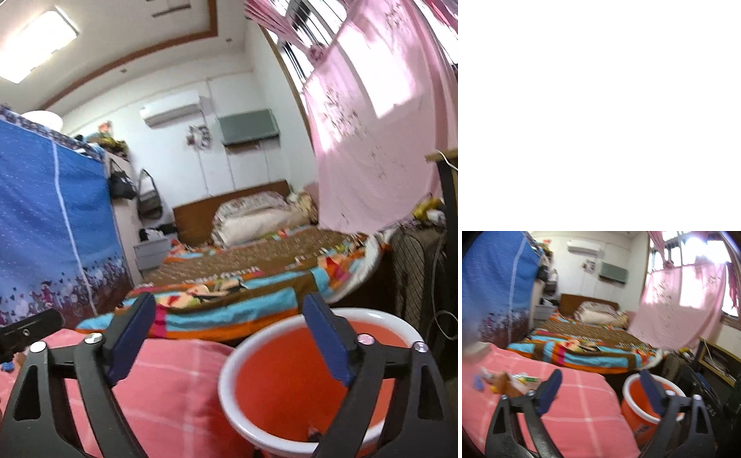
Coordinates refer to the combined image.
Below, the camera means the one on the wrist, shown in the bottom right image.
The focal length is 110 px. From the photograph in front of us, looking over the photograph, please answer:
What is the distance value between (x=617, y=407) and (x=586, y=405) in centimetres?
9.4

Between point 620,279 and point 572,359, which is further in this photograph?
point 620,279

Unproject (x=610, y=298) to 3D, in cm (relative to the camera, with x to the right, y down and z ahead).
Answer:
(28.6, -110.1, 252.0)

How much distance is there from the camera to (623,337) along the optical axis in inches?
56.05

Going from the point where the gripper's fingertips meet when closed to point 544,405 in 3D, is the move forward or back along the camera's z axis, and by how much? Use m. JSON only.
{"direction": "back", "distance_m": 0.065}

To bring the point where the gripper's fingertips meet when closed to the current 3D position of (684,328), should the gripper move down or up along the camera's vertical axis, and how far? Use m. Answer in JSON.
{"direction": "up", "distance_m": 0.187}

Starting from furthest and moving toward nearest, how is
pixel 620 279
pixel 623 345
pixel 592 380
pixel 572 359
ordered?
pixel 620 279, pixel 623 345, pixel 572 359, pixel 592 380

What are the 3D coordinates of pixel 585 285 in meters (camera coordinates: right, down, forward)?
(-0.343, -1.357, 2.292)

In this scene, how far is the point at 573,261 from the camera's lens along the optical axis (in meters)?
2.005

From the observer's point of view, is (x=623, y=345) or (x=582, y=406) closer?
(x=582, y=406)

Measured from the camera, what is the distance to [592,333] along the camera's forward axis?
132.8 cm

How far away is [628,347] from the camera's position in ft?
3.339

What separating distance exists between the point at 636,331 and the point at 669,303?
73.9 centimetres

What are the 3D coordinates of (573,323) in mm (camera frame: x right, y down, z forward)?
(-436, -324, 1768)

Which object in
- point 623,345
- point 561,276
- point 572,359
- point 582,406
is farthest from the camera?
point 561,276

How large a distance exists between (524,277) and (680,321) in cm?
200.1

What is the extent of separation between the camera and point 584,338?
3.471 feet

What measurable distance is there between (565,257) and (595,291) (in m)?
1.223

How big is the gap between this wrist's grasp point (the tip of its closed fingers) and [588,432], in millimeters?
128

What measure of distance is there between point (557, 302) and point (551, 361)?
201.2cm

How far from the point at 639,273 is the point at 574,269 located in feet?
4.909

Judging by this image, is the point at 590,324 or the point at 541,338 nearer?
the point at 541,338

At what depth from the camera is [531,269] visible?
1.072m

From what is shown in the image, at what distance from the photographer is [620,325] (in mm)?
2136

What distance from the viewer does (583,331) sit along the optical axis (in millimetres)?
1359

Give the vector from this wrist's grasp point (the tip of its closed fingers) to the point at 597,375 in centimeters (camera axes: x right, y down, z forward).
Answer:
(-0.7, 8.3, 23.9)

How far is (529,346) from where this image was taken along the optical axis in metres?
0.515
